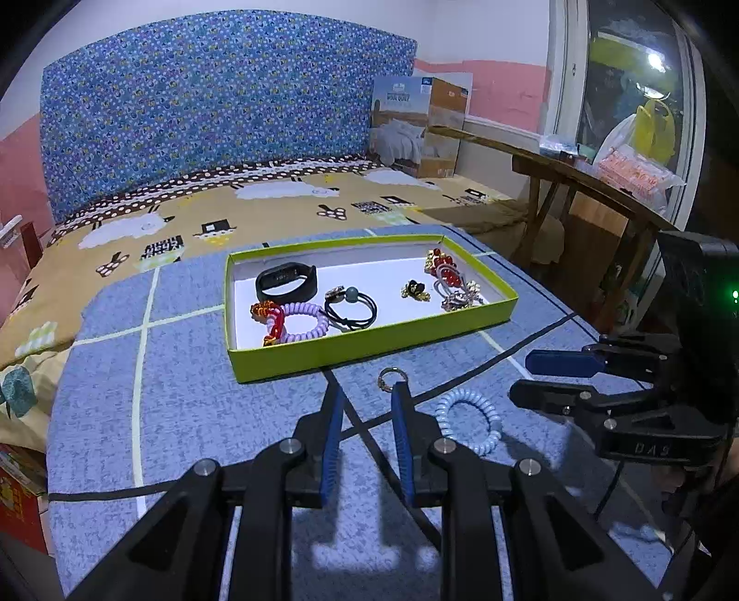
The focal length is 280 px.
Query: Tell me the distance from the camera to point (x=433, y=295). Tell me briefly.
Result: Depth: 30.3 cm.
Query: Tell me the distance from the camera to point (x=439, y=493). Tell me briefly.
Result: Depth: 6.3 cm.
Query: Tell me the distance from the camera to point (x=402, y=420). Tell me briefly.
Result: Depth: 9.6 cm.
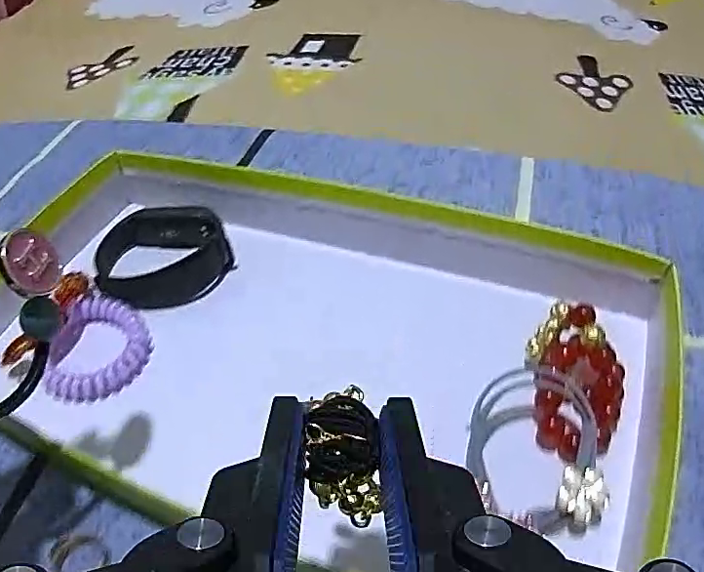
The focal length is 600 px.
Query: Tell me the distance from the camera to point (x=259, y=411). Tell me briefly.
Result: Depth: 21.4 cm.
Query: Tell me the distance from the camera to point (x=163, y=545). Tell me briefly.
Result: Depth: 7.6 cm.
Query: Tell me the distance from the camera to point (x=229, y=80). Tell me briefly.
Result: Depth: 56.8 cm.
